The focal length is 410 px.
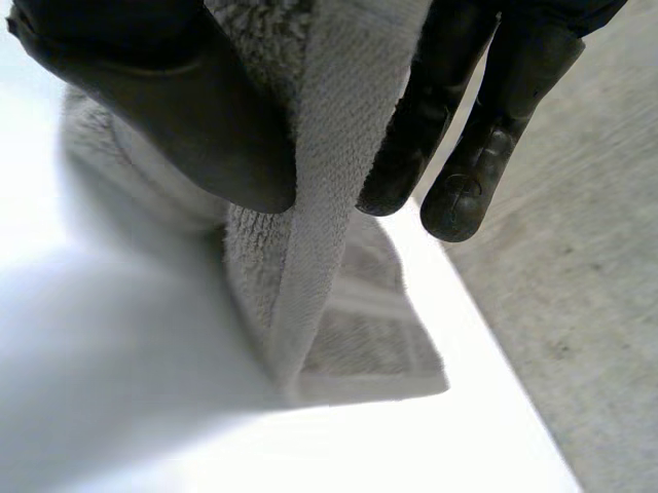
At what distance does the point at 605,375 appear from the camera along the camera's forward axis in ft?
1.70

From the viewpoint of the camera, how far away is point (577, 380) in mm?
536

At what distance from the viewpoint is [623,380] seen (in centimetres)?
50.7

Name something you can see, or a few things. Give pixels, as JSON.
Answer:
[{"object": "towel", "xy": [329, 185]}]

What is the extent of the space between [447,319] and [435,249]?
0.17 m

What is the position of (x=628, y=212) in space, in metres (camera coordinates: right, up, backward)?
(0.397, 0.041, -0.525)

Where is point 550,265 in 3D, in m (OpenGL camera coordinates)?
(0.320, -0.032, -0.572)

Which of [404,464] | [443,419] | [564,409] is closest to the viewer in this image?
[404,464]

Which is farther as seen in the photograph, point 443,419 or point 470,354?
point 470,354

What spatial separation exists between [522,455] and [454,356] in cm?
12.7

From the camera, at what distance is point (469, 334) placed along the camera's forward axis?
522 mm

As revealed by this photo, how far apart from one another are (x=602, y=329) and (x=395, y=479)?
42.4 cm

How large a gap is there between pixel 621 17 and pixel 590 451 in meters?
0.59

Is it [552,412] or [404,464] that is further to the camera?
[552,412]

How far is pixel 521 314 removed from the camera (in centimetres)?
58.6

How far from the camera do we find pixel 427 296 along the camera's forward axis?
1.567ft

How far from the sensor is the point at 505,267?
60.8 cm

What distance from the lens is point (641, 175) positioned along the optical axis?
1.710 ft
